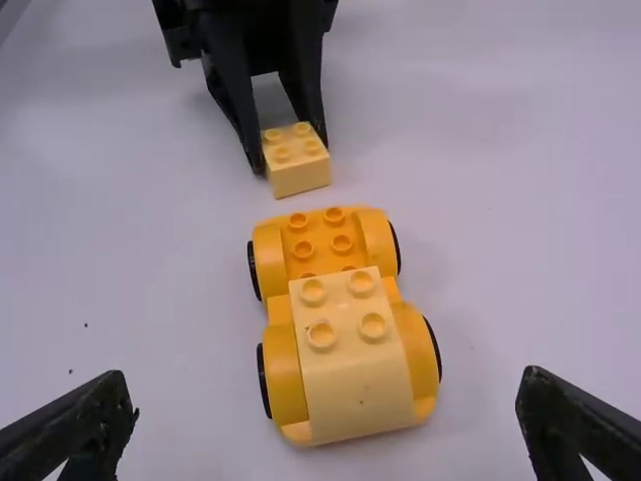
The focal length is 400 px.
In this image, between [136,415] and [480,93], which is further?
[480,93]

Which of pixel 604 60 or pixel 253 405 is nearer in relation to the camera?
pixel 253 405

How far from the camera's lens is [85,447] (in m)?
0.08

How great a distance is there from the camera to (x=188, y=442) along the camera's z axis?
141mm

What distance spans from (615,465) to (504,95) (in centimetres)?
25.4

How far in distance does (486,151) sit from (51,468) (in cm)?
23.5

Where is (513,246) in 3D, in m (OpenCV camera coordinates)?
(0.092, 0.003, 0.188)

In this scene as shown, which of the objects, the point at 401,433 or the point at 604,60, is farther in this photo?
the point at 604,60

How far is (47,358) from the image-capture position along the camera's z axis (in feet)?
0.54

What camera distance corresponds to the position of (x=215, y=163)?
0.777 feet

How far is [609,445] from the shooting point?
0.212ft

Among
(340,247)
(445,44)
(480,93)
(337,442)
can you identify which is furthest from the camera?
(445,44)

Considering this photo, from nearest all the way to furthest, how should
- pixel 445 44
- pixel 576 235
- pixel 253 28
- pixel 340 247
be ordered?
pixel 340 247 → pixel 576 235 → pixel 253 28 → pixel 445 44

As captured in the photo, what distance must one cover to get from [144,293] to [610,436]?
174 millimetres

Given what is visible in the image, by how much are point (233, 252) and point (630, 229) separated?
0.19 meters

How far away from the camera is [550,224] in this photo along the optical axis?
0.639 feet

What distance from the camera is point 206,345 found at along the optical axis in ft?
0.54

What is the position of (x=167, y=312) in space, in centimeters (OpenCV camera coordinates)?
(-6.8, 3.2, 17.5)

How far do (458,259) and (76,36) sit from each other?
1.257 ft

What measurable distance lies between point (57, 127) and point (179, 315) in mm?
186

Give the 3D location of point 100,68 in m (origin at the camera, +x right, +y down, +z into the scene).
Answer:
(-0.176, -0.138, 0.318)

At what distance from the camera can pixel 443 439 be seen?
13.7 cm

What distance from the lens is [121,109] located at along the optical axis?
0.28 metres
